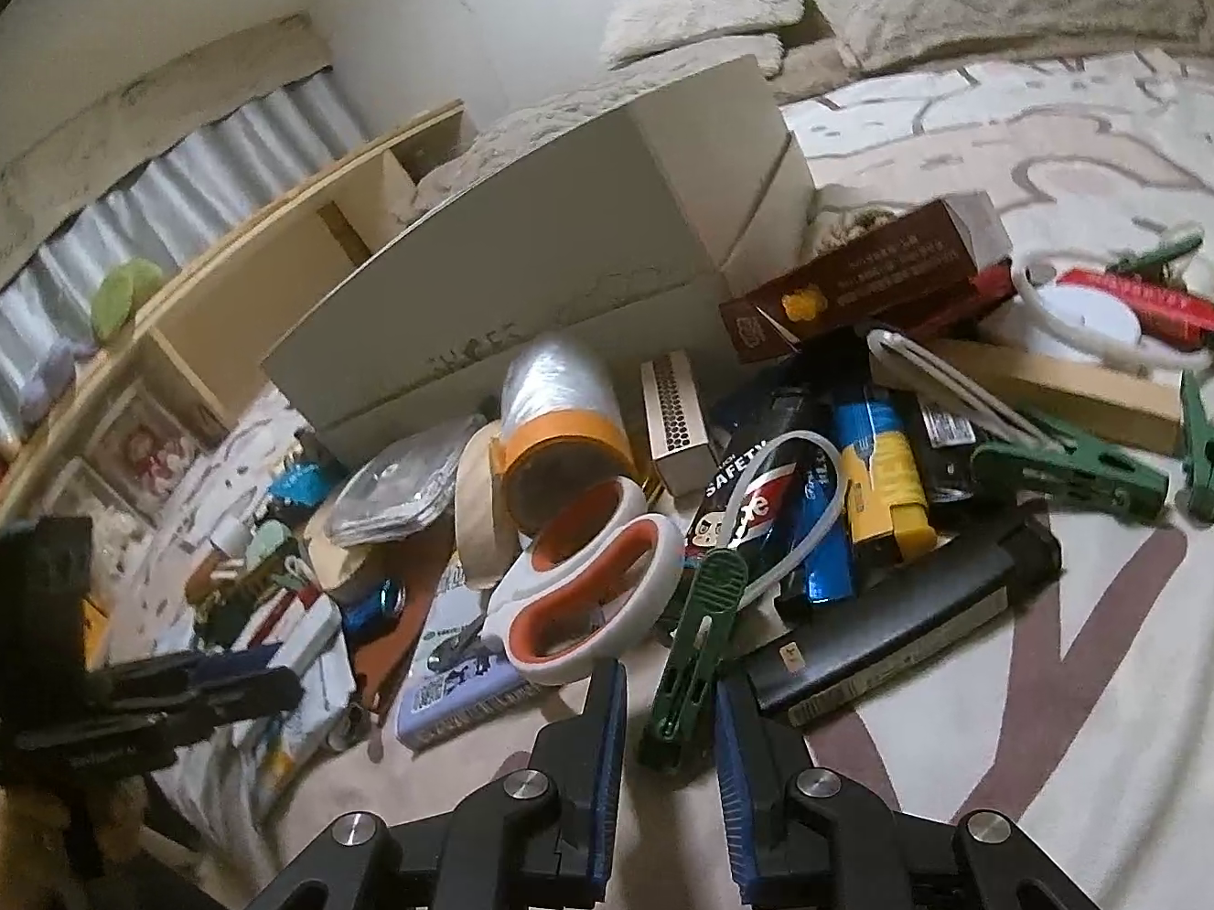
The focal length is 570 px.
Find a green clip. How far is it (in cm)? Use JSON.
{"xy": [717, 590], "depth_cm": 11.5}
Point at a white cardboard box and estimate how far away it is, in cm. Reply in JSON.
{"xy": [616, 235], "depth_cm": 17.7}
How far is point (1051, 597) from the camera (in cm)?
10.2
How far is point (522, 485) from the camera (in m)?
0.161
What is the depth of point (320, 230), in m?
1.058
